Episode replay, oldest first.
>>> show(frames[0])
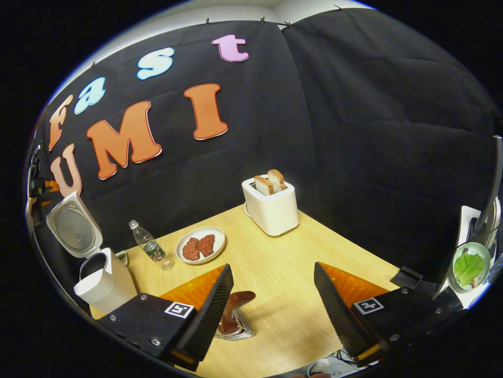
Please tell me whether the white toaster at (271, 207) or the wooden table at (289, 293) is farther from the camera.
The white toaster
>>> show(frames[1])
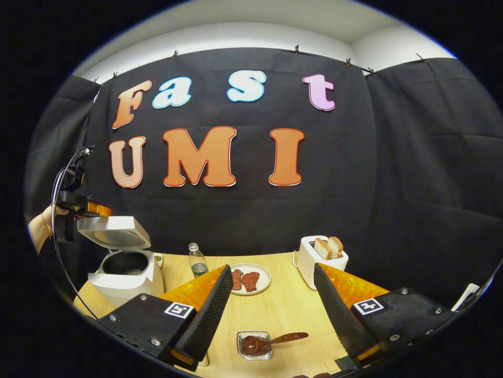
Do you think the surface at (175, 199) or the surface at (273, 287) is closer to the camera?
The surface at (273, 287)
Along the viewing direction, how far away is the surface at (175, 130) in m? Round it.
0.70 meters
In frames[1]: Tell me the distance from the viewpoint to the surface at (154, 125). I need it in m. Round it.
0.69 meters
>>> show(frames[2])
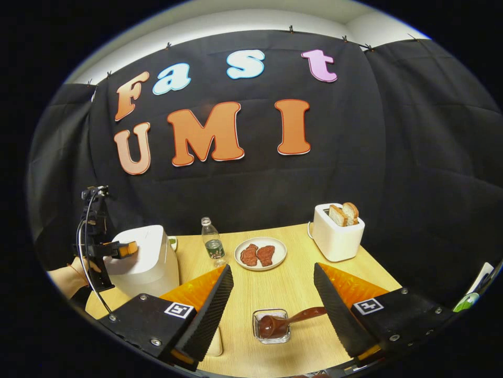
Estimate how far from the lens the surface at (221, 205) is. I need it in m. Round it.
0.83 meters
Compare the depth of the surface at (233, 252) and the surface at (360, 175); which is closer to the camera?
The surface at (233, 252)
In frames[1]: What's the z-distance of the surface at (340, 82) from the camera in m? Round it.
0.69 meters
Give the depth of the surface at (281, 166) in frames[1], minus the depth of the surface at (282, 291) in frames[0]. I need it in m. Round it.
0.46 meters
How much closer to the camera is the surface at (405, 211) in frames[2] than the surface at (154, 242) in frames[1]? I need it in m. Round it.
0.23 meters
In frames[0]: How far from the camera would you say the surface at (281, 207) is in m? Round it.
0.47 meters
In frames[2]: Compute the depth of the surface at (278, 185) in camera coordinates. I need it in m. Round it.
0.80 meters
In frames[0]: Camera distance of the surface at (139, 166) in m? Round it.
0.62 meters
